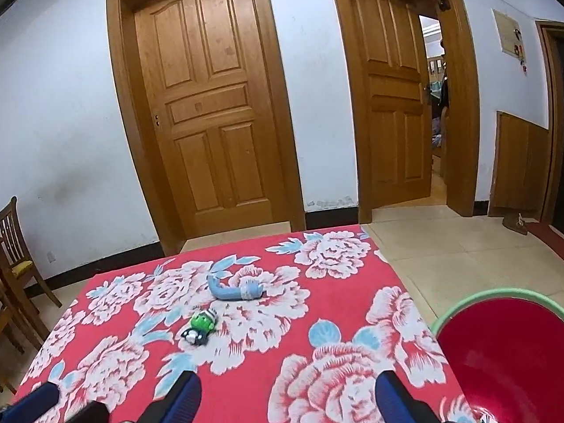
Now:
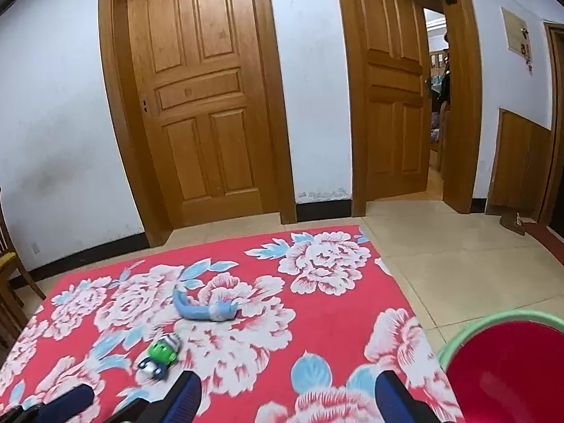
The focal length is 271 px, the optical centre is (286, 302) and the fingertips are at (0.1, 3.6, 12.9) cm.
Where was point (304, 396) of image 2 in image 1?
[319, 349]
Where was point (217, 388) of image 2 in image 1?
[250, 347]
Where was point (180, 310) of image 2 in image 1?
[215, 292]
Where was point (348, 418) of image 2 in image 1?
[354, 364]
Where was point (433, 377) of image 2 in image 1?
[422, 334]
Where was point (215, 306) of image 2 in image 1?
[245, 287]
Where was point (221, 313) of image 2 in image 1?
[250, 292]
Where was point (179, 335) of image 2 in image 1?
[216, 310]
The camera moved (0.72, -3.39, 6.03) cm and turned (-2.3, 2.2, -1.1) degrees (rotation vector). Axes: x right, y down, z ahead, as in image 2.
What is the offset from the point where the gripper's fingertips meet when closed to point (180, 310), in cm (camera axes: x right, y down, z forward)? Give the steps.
Same point in image 1: (215, 292)
Lens distortion: small
Without the rotation = (215, 292) rotated by (2.3, -2.2, 1.1) degrees = (204, 279)
Disparity in y = 279 - 310 = -31 px
Pixels from centre = 279 - 302 = -23 px
Depth = (focal length * move down - pixels from centre * move ahead) / disparity = (271 * (-3.39) - (-23) * 6.03) / (-31) = (-918.69 - (-138.69)) / (-31) = -780 / (-31) = 25.2 cm
Right of the camera: about -10.4 cm
Down from the camera: about 0.7 cm
Offset = (right, down, depth) - fingertips = (-10.4, 0.7, 25.2) - (0.1, 3.6, 12.9) = (-10.5, -2.9, 12.3) cm
Between the fingers? no
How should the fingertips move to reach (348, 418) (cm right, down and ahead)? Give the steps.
Same point in image 1: (354, 364)
Lens distortion: too large to triangulate
Depth: about 16.9 cm
Right of the camera: about 4.2 cm
Down from the camera: about 7.9 cm
Offset = (right, down, depth) - fingertips = (4.2, 7.9, 16.9) - (0.1, 3.6, 12.9) = (4.1, 4.3, 4.0) cm
Between the fingers? no
